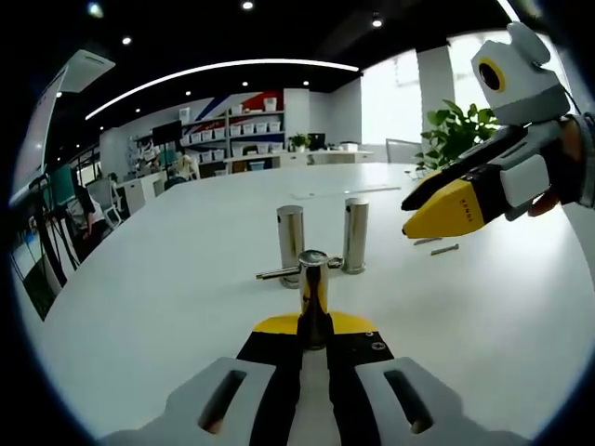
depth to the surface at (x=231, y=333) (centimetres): 11
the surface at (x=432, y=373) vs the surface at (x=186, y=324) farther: surface at (x=186, y=324)
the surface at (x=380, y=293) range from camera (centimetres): 15
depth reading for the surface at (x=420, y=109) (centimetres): 242
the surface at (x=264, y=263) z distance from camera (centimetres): 19
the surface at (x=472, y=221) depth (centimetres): 8
